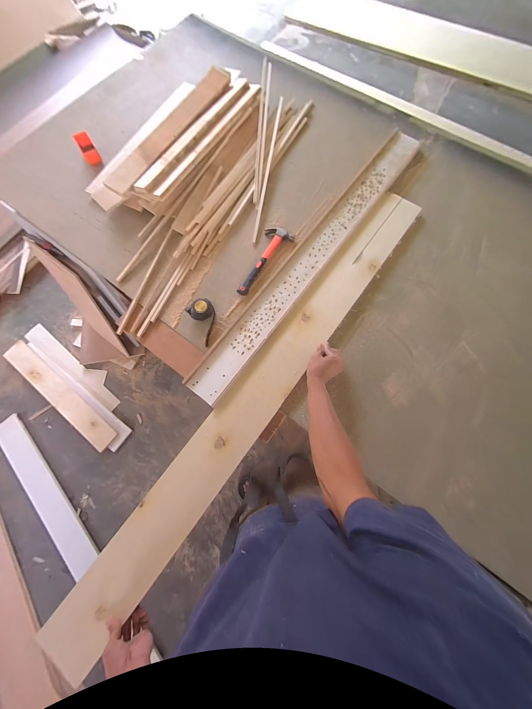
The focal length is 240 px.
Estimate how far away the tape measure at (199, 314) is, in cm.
70.2
